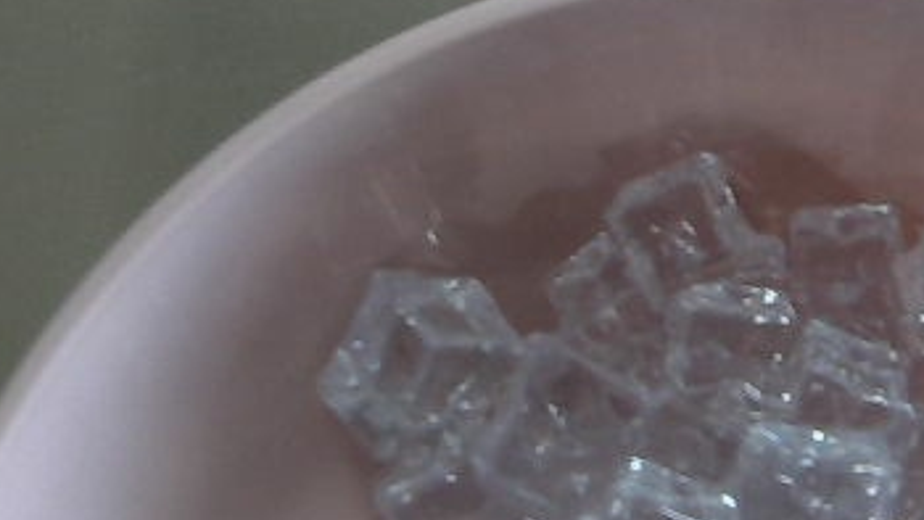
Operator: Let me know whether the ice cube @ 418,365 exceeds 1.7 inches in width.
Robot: No.
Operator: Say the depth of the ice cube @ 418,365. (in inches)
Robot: 7.9
